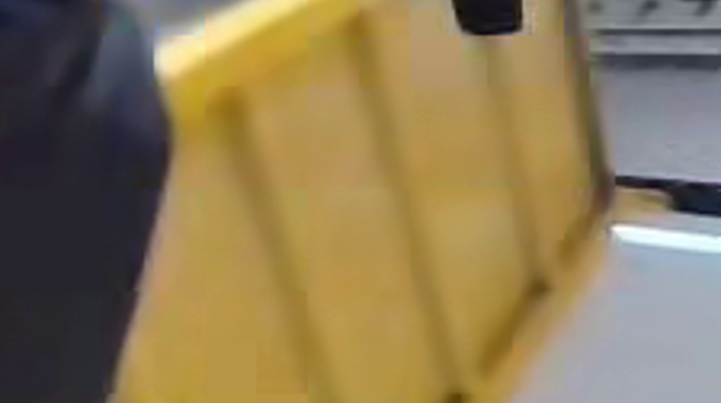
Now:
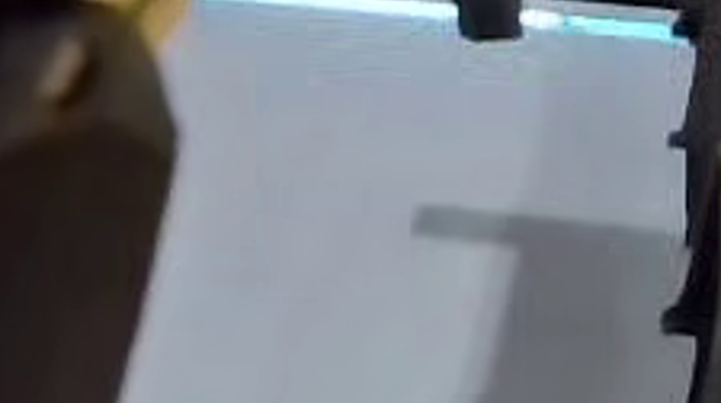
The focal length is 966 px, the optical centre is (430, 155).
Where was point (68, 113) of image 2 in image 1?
on the gripper
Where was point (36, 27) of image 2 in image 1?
on the gripper
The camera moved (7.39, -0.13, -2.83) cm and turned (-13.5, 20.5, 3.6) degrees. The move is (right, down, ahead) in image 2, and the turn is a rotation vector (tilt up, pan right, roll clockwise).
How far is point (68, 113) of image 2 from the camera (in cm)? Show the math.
Match in image 1: it moves with the camera, so can't triangulate
Depth by eye ≈ 5.6 cm
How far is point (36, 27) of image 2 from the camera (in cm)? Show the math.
Match in image 1: it moves with the camera, so can't triangulate
Depth by eye ≈ 5.6 cm
